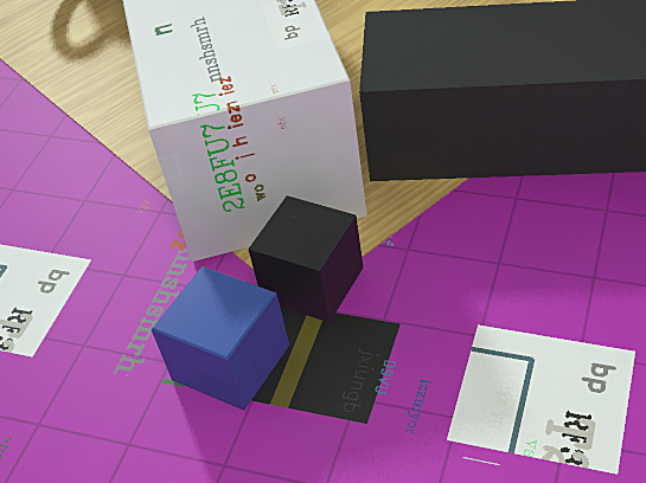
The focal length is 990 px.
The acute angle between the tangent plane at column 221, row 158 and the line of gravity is 0°.
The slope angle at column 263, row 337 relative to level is 90°.
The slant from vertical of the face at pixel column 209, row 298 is 90°.
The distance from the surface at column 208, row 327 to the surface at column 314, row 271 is 5.0 centimeters.
